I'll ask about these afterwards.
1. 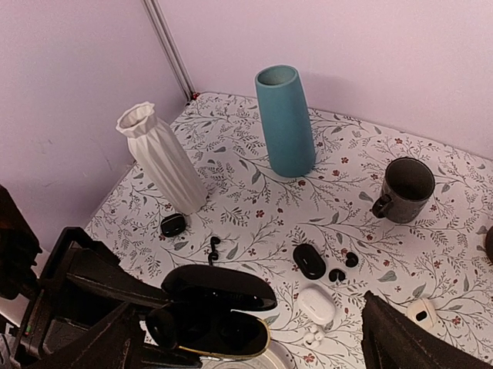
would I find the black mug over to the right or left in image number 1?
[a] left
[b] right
b

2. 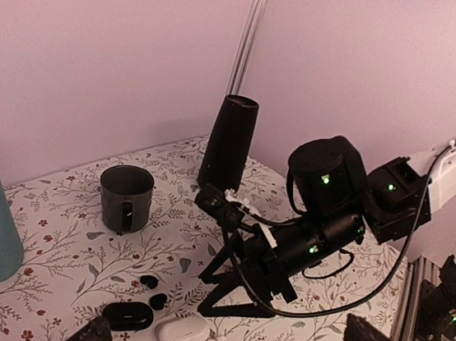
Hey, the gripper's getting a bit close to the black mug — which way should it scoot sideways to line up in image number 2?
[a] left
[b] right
a

